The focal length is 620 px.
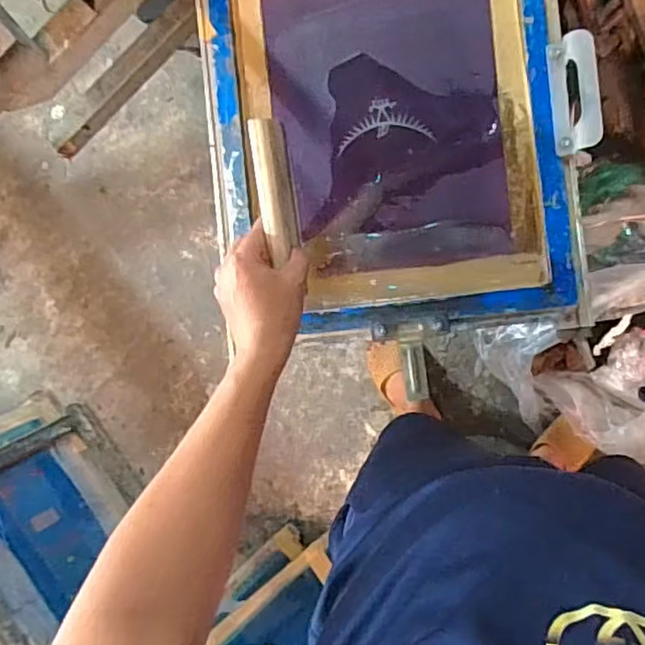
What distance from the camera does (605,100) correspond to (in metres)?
1.225

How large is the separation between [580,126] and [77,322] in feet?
4.184

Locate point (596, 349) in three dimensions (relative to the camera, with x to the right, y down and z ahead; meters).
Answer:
(0.524, 0.050, 1.137)

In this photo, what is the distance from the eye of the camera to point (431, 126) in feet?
2.206

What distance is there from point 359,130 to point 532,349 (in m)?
0.593

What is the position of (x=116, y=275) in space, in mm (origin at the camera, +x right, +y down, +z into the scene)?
(-478, -116, 1524)

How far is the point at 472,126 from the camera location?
66.1 cm

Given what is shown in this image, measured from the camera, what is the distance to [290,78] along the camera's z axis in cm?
69.2

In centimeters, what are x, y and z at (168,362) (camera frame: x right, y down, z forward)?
(-35.5, 9.1, 151.5)

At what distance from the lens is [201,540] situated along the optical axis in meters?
0.407

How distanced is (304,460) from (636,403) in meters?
0.703

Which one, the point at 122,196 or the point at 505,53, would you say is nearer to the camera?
the point at 505,53

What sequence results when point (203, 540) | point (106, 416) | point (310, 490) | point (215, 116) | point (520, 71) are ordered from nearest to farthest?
point (203, 540) → point (520, 71) → point (215, 116) → point (310, 490) → point (106, 416)

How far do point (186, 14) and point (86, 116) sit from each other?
0.170 m

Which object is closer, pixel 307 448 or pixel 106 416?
pixel 307 448

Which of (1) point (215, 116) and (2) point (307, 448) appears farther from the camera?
(2) point (307, 448)

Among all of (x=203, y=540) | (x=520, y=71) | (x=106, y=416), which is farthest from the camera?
(x=106, y=416)

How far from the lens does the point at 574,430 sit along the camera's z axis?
120.8 cm

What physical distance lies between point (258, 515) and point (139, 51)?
1006 millimetres

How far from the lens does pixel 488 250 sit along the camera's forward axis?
0.662 metres

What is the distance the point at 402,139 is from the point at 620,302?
0.616m

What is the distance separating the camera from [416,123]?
676 millimetres

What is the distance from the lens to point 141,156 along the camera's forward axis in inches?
59.68
